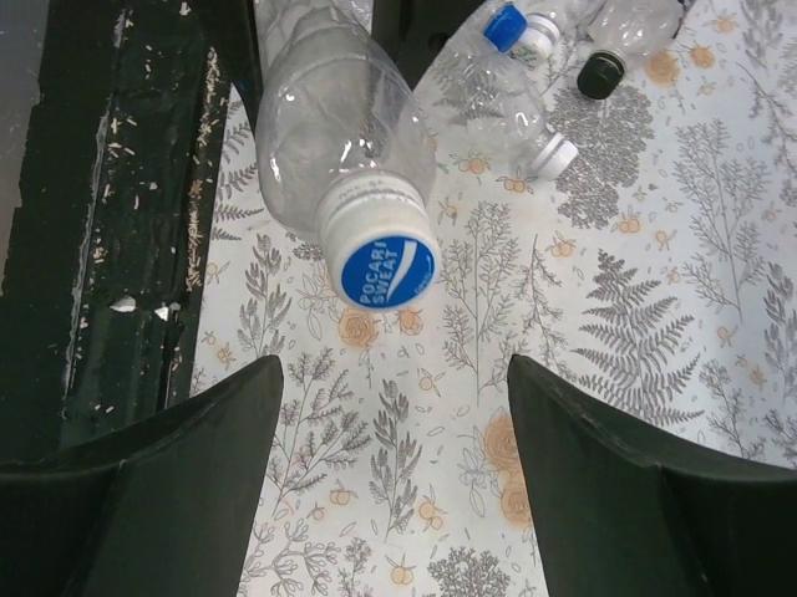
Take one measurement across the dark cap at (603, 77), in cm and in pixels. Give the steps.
True size ≈ 2.8 cm
Opposite edges: (585, 66), (617, 85)
Size in pixels = √((617 − 585)² + (85 − 66)²) = 37 px
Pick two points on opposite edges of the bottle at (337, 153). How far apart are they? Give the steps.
True size ≈ 6.0 cm
Opposite edges: (258, 158), (433, 149)
Size in pixels = √((433 − 258)² + (158 − 149)²) = 175 px
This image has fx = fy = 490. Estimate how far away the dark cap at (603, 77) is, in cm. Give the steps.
Depth = focal length × true size / size in pixels = 490 × 2.8 / 37 = 37.1 cm
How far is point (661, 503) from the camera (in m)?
0.06
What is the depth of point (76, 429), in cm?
33.9
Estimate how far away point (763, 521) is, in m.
0.05
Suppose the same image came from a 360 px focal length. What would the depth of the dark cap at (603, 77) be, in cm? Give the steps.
Depth = focal length × true size / size in pixels = 360 × 2.8 / 37 = 27.2 cm
